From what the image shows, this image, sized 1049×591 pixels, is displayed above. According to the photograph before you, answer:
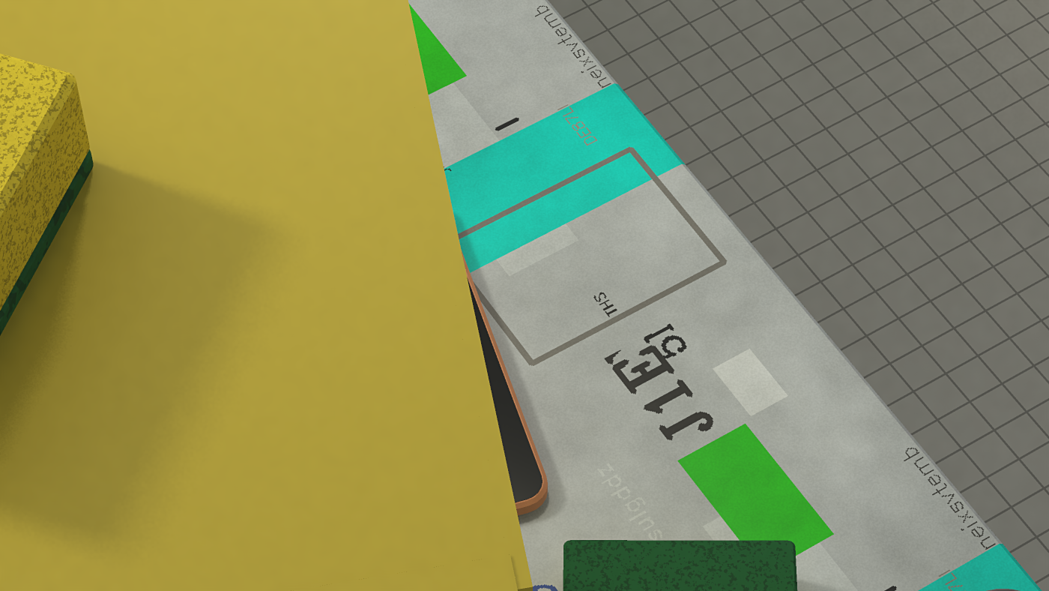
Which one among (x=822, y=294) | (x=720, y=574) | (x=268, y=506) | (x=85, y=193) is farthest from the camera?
(x=822, y=294)

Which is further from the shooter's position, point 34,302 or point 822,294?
point 822,294

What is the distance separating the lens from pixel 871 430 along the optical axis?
1.207 meters

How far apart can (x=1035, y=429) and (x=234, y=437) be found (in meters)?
1.559

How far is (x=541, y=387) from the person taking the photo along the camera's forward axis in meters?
1.221

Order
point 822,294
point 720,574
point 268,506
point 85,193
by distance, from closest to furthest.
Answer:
point 268,506 < point 85,193 < point 720,574 < point 822,294

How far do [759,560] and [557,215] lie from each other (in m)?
0.197

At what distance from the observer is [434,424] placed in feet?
2.324

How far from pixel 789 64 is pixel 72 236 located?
1.699 metres

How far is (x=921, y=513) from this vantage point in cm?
118.5

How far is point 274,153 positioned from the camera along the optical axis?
0.755 meters

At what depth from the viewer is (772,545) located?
1146 millimetres

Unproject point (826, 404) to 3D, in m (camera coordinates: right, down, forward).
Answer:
(0.119, 0.043, 1.215)

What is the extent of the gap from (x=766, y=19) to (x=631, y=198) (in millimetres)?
1177

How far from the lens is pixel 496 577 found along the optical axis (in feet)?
2.245

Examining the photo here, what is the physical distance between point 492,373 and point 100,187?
478 mm

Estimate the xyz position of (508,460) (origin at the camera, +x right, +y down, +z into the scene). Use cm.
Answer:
(-0.6, 6.4, 119.2)

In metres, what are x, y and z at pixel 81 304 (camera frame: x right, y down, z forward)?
(-0.105, 0.002, 0.729)

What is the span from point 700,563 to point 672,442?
0.076m

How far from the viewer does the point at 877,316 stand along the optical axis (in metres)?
2.262

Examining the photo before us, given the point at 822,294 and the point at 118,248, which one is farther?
the point at 822,294

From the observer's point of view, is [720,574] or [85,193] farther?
[720,574]

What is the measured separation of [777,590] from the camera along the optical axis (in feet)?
3.724
